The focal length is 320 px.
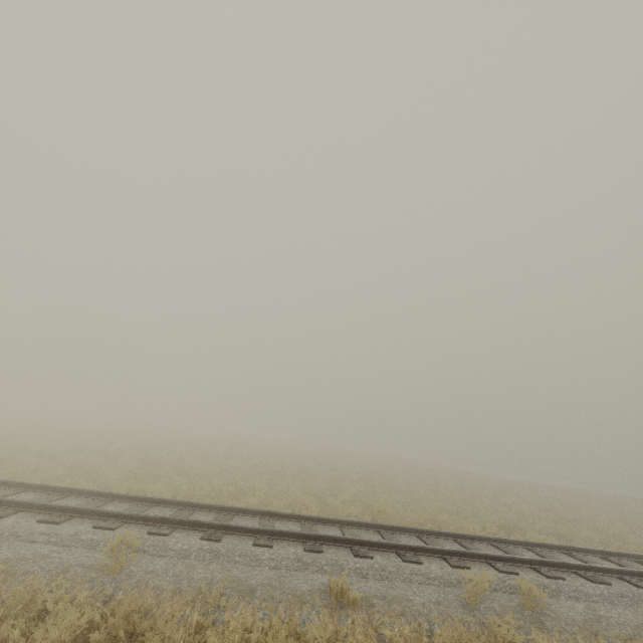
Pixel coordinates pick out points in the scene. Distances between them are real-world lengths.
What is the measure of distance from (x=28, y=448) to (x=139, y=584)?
16.8 meters

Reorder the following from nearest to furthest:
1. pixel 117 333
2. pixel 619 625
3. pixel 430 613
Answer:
pixel 430 613 → pixel 619 625 → pixel 117 333

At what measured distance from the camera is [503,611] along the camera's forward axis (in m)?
5.71

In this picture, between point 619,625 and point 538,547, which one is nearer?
point 619,625

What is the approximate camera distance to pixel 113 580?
5.11 m

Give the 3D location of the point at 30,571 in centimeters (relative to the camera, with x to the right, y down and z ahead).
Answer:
(-457, 392, 505)

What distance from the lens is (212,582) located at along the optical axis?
17.7 ft

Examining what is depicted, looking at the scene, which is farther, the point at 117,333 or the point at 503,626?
the point at 117,333

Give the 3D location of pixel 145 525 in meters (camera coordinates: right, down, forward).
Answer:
(-3.86, 4.47, 7.04)

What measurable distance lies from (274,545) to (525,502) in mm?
19148

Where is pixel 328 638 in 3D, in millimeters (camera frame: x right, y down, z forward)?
(98, 4772, 4840)

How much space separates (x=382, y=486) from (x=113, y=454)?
48.4 feet

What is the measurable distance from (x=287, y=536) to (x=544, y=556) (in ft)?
22.6

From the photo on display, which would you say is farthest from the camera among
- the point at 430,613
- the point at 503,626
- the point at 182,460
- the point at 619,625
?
the point at 182,460

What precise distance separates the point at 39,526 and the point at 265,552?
443 centimetres

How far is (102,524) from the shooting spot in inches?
261

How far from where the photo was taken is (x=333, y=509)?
1142 cm

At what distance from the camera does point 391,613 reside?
208 inches

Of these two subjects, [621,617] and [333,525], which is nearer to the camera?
[621,617]

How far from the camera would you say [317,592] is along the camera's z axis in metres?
5.52

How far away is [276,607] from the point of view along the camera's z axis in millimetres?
5094

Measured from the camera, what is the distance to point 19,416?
32.2m
